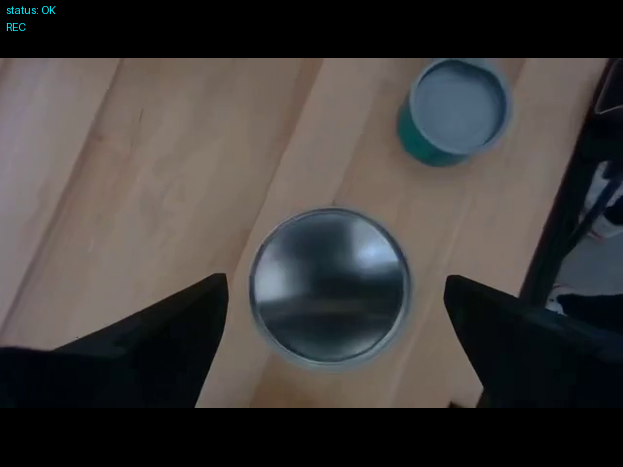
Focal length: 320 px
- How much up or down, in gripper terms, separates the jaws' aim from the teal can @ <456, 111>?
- Up: 62 millimetres.
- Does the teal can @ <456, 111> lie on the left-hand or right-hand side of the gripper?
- Right.
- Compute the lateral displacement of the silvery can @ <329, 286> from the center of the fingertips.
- Left: 4 millimetres.
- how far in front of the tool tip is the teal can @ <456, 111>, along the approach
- Around 125 millimetres.
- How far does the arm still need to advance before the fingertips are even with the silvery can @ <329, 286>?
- Around 17 millimetres.
